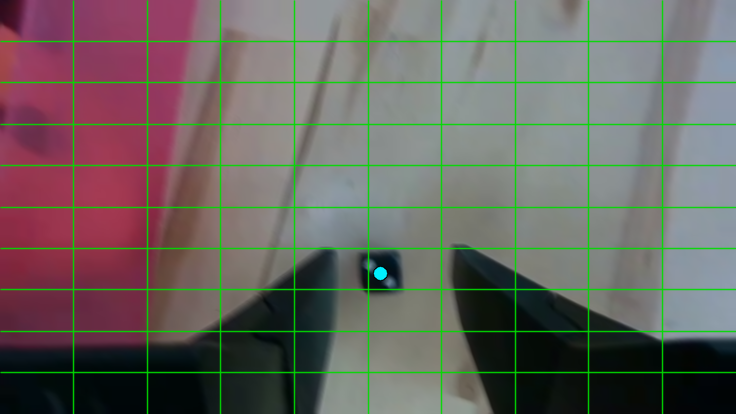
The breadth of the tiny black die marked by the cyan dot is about 1.3 centimeters.
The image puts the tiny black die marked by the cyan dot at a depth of 12.4 centimeters.
